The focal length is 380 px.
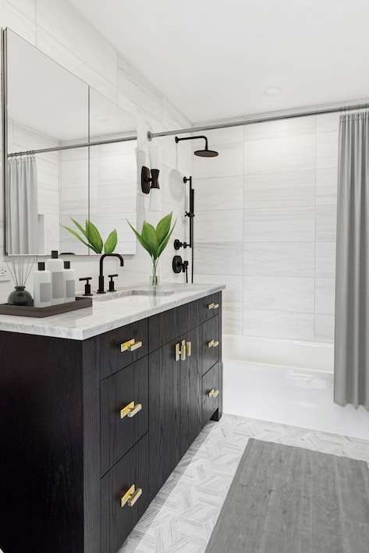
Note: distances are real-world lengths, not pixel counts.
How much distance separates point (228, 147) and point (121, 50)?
1.55m

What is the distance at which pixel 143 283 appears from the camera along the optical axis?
285cm

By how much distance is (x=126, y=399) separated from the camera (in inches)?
55.9

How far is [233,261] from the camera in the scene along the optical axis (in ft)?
12.2

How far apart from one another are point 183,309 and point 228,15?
163 centimetres

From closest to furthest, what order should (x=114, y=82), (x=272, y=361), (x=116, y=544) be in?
(x=116, y=544) → (x=114, y=82) → (x=272, y=361)

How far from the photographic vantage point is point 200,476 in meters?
2.04

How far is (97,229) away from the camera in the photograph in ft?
7.43

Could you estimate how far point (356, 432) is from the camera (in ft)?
8.31

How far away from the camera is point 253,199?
3.65m

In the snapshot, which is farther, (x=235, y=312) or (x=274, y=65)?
(x=235, y=312)

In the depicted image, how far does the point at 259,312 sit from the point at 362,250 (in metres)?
1.27

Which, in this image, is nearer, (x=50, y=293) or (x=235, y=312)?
(x=50, y=293)

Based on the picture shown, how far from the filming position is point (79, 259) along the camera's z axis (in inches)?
84.5

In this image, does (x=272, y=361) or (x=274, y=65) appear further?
(x=272, y=361)

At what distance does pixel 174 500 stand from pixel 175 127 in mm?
2876

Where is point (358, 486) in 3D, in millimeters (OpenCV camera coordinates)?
(883, 1066, 1965)

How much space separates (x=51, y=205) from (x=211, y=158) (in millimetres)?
2301

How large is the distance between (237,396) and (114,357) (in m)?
1.71

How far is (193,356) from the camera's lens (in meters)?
2.14

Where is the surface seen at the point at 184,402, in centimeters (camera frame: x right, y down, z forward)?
(0, 66, 202)

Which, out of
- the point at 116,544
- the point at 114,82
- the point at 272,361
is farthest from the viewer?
the point at 272,361

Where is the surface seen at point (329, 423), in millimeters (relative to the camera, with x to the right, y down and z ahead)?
(974, 985, 2594)
